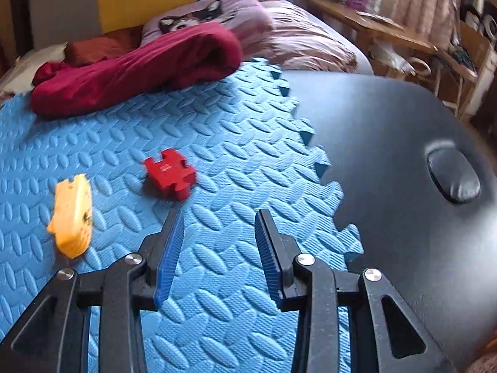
Set the gripper width for the red block: how wide is it? Tell me briefly.
Best guess: 1.3 inches.
Can you estimate how far the dark red blanket @ (206,52) is from the red block @ (172,176)? Tell me briefly.
6.3 inches
What's the camera's distance to the red block? Tell me briefly.
Approximately 7.3 inches.
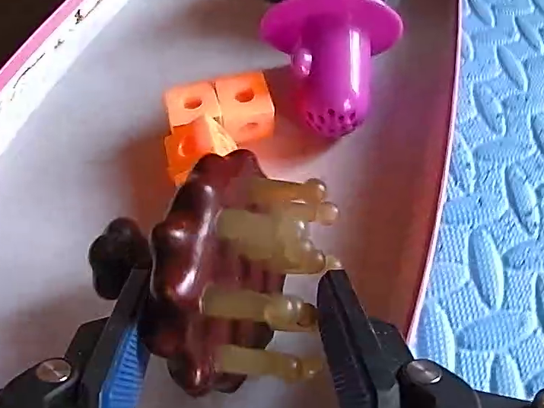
Set the gripper width for the orange toy @ (245,101): how wide is it? Tell me briefly.
Best guess: 0.8 inches.
What's the camera's distance to the orange toy @ (245,101)? Tell me briefly.
Approximately 7.1 inches.
